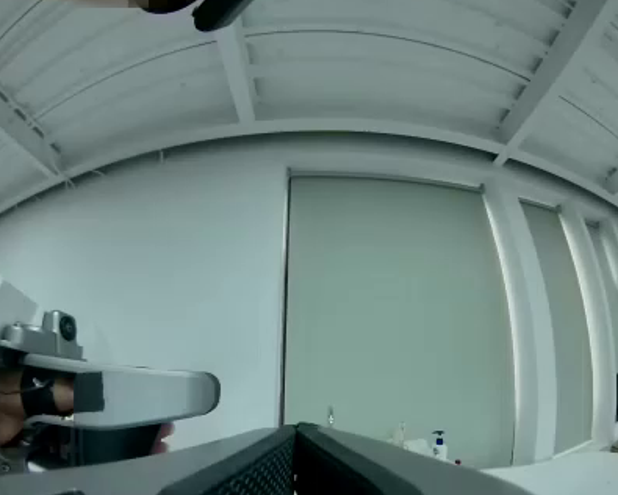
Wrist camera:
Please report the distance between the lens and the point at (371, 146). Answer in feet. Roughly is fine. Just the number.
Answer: 6
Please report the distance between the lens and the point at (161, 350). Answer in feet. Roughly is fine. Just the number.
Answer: 4
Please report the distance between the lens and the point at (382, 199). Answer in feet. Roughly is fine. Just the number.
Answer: 6
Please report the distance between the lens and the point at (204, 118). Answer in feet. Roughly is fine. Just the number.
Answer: 5
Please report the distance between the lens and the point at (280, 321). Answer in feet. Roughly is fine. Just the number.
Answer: 4
